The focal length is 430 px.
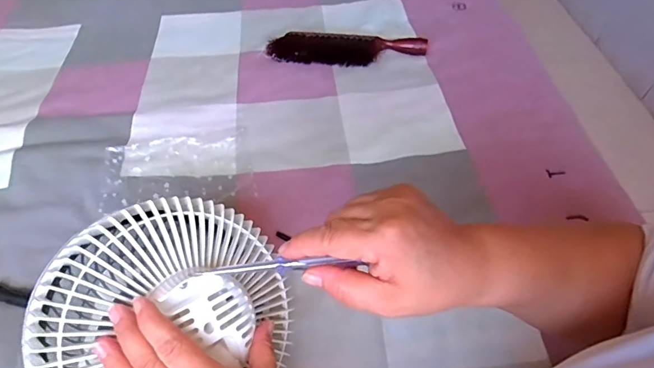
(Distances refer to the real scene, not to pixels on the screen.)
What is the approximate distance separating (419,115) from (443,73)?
120mm

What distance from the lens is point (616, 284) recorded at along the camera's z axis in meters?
0.318

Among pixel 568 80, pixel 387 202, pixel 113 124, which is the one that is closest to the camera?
pixel 387 202

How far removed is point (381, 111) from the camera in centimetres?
69.4

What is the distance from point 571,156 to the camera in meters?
0.633

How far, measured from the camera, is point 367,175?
61.3cm

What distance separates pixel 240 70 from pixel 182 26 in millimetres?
193

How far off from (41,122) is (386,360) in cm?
63.3

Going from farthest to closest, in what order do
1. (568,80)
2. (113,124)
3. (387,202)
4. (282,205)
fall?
(568,80)
(113,124)
(282,205)
(387,202)

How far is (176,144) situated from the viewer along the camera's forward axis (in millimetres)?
639

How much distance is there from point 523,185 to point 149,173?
0.519 meters

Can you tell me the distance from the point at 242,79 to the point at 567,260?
1.933ft

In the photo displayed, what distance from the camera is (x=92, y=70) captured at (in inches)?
30.22

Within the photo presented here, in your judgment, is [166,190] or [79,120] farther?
[79,120]

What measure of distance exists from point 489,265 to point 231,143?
1.483 ft

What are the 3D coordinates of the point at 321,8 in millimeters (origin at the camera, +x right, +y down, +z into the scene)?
(-13, -357, 889)

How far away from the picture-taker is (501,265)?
0.969ft

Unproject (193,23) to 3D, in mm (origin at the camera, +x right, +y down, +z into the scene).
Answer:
(-268, -321, 859)

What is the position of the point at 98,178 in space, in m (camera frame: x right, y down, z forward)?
(-0.326, -0.008, 0.600)

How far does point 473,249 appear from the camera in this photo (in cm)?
28.9

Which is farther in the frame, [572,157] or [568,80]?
[568,80]

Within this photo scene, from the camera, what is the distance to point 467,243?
0.290m

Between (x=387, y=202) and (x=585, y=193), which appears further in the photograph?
(x=585, y=193)
